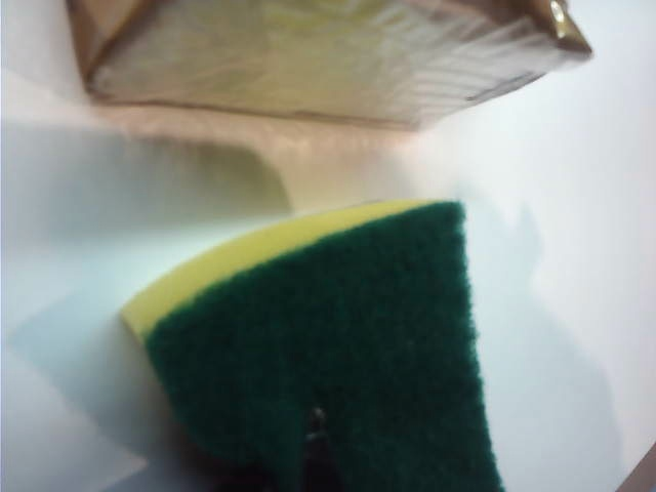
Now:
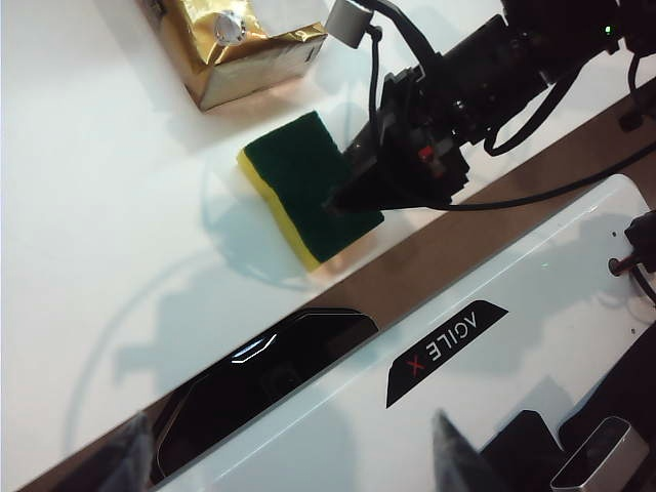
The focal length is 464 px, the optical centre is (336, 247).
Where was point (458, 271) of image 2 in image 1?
out of view
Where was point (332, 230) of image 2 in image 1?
out of view
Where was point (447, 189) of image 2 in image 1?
moved
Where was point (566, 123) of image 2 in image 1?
out of view
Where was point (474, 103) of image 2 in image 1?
moved
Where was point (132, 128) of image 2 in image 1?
out of view
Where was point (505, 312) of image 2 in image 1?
out of view
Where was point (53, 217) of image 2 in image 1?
out of view
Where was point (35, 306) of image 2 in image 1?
out of view
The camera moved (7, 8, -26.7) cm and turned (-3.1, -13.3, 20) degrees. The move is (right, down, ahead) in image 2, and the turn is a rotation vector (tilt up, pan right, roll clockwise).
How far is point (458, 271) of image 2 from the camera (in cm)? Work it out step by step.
Match in image 1: out of view, so can't triangulate
Depth ≈ 44.1 cm
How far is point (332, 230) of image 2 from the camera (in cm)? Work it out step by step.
Match in image 1: out of view, so can't triangulate
Depth ≈ 34.5 cm
